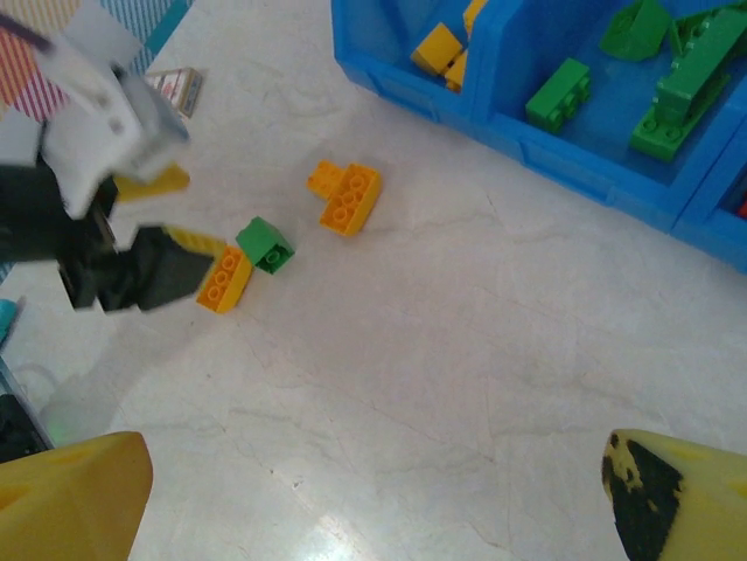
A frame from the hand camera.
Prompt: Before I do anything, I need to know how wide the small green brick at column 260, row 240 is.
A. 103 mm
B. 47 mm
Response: B

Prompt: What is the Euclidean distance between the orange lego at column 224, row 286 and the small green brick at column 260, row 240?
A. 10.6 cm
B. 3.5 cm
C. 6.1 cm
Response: C

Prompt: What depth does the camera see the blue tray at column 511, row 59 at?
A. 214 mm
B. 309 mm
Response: B

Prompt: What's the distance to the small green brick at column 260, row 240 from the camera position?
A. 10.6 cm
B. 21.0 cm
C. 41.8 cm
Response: C

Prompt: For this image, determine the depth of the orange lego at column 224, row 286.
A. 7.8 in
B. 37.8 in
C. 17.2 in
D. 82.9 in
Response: C

